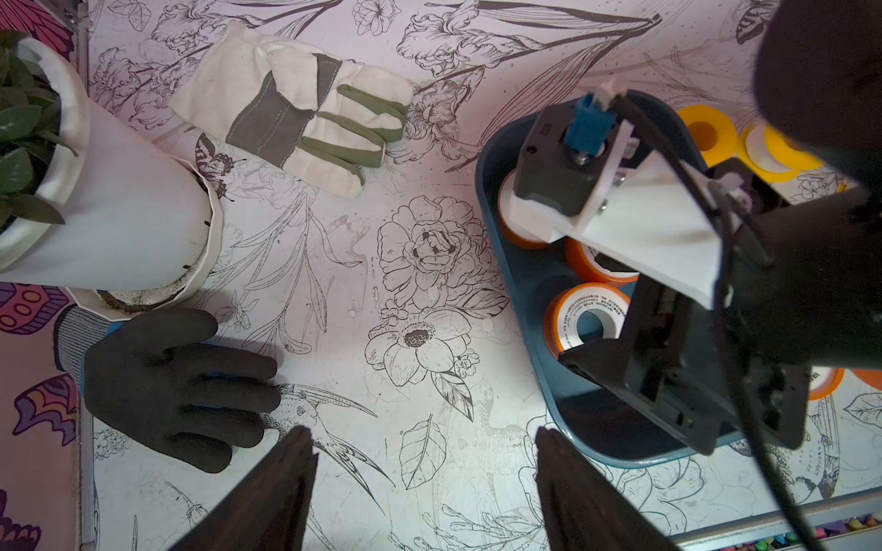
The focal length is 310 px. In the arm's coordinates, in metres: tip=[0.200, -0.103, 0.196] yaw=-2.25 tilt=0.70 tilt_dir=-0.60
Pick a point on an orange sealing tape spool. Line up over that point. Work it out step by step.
Orange sealing tape spool: pixel (598, 299)
Spot straight below the gripper: (440, 379)
Offset right in the picture ~ 0.131 m
Offset up in the picture ~ 0.062 m
Picture right, in the arm's axes = (cos(yaw), sin(yaw)) = (cos(-2.25), sin(-2.25)) = (-0.628, -0.778)
Picture up, in the arm's axes = (-sin(yaw), cos(yaw)) = (0.778, -0.628)
Move = offset right * picture right + offset up * picture up = 0.131 * (-0.628, -0.778) + 0.062 * (0.778, -0.628) = (-0.034, -0.141) m
Goal = tip + move = (0.200, -0.103) + (-0.034, -0.141) = (0.166, -0.244) m
Distance to move = sqrt((-0.034)**2 + (-0.141)**2) = 0.145 m
Lined up to begin with (within 0.02 m)? 0.145 >= 0.02, so no
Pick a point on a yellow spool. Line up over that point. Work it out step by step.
Yellow spool: pixel (709, 123)
Spot straight below the gripper: (440, 379)
Offset right in the picture ~ 0.241 m
Offset up in the picture ~ 0.208 m
Picture right, in the arm's axes = (cos(yaw), sin(yaw)) = (cos(-2.25), sin(-2.25)) = (-0.628, -0.778)
Picture up, in the arm's axes = (-sin(yaw), cos(yaw)) = (0.778, -0.628)
Move = offset right * picture right + offset up * picture up = 0.241 * (-0.628, -0.778) + 0.208 * (0.778, -0.628) = (0.010, -0.318) m
Goal = tip + move = (0.200, -0.103) + (0.010, -0.318) = (0.210, -0.421) m
Distance to move = sqrt(0.010**2 + (-0.318)**2) = 0.318 m
Lined up to begin with (within 0.02 m)? 0.318 >= 0.02, so no
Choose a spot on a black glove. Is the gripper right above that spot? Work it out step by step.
Black glove: pixel (185, 393)
Spot straight below the gripper: (440, 379)
Offset right in the picture ~ -0.224 m
Offset up in the picture ~ -0.011 m
Picture right, in the arm's axes = (cos(yaw), sin(yaw)) = (cos(-2.25), sin(-2.25)) = (-0.628, -0.778)
Picture up, in the arm's axes = (-sin(yaw), cos(yaw)) = (0.778, -0.628)
Move = offset right * picture right + offset up * picture up = -0.224 * (-0.628, -0.778) + (-0.011) * (0.778, -0.628) = (0.132, 0.181) m
Goal = tip + move = (0.200, -0.103) + (0.132, 0.181) = (0.332, 0.078) m
Distance to move = sqrt(0.132**2 + 0.181**2) = 0.224 m
Lined up (within 0.02 m)? 0.224 >= 0.02, so no
